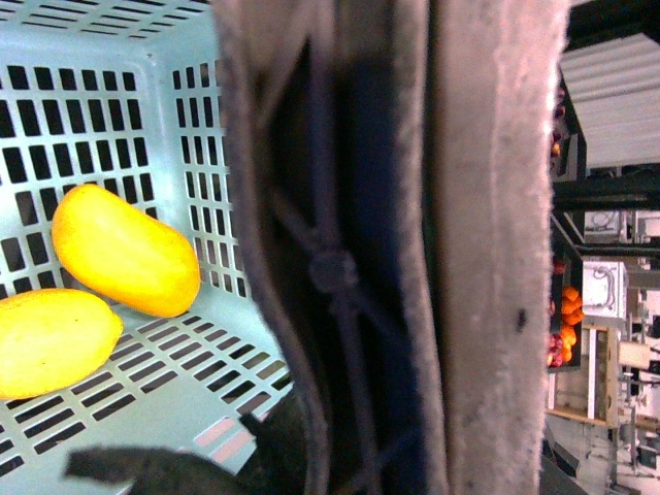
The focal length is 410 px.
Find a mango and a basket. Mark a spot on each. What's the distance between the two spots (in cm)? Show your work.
Mango: pixel (118, 250), depth ≈ 25.8 cm
Basket: pixel (110, 98), depth ≈ 28.2 cm
Gap across the image ≈ 10.6 cm
Depth gap = 28.2 - 25.8 = 2.4 cm
Total distance = √(gap across the image² + depth gap²) = √(10.6² + 2.4²) = 10.9 cm
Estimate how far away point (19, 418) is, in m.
0.23
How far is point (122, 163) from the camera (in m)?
0.30
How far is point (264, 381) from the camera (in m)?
0.27
